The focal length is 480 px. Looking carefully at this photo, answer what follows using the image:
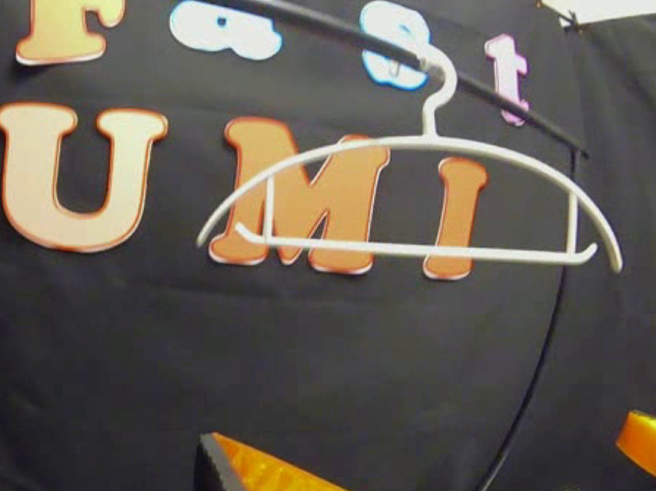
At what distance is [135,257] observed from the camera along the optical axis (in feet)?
2.65

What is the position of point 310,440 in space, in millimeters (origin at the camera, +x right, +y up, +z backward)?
(3, -467, -955)

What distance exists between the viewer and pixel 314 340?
0.92 metres

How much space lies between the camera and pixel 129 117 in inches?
30.46

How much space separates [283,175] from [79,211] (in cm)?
39.2

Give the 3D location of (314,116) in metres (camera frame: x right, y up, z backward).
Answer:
(-0.011, 0.279, -0.899)

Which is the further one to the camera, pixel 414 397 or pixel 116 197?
pixel 414 397

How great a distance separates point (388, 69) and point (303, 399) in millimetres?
784

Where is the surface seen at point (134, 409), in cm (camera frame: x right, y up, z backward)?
(-36.3, -38.7, -84.5)

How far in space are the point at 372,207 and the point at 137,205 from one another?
0.46m

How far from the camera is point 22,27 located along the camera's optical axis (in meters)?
0.68

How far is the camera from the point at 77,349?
79.0 cm

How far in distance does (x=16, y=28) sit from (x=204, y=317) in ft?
2.47

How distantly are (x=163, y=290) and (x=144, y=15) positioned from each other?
2.027 ft

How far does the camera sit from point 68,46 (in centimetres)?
72.1

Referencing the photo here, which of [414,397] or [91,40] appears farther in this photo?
[414,397]

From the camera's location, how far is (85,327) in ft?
2.60

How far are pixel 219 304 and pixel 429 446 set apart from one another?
68.4 cm

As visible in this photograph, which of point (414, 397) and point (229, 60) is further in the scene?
point (414, 397)

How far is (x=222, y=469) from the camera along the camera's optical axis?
0.13 meters

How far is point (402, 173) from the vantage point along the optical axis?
0.97 metres
